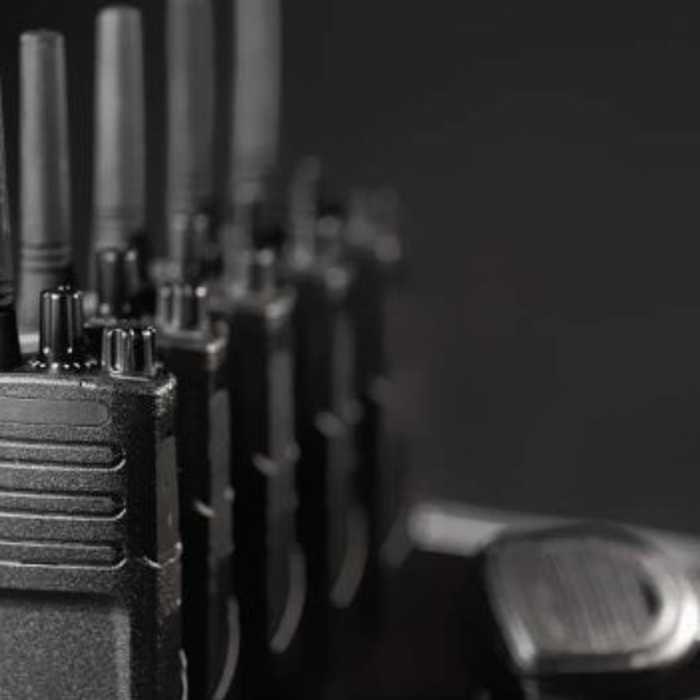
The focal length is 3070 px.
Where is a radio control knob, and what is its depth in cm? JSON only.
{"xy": [62, 328], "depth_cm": 63.0}
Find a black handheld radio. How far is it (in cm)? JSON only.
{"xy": [326, 427], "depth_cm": 77.0}
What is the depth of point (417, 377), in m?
0.912
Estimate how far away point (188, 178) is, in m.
0.753
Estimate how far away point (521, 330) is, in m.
0.900
